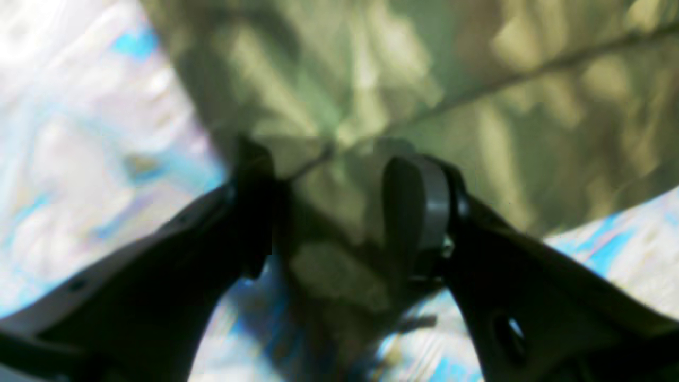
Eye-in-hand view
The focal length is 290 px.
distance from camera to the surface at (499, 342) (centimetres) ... 7.1
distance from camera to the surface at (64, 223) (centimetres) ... 11.9
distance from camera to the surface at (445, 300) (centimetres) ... 14.1
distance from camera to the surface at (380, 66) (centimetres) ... 11.6
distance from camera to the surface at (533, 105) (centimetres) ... 12.4
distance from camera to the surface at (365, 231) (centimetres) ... 12.6
